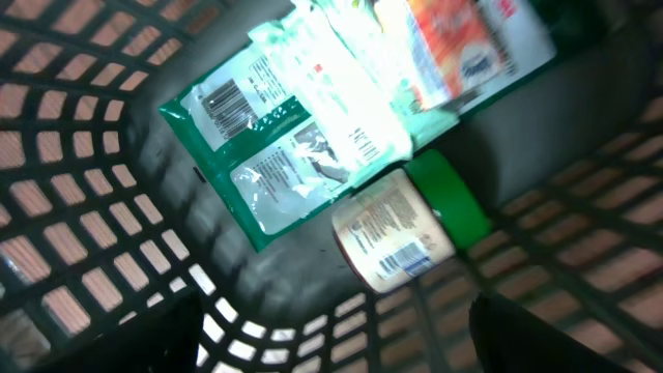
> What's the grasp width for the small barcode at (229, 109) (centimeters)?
I'd say 3.1 centimeters.
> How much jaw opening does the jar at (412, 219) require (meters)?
0.085 meters, roughly.
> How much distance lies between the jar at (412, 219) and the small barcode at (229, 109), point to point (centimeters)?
~16.3 centimeters
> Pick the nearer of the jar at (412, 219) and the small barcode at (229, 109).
The jar, it seems.
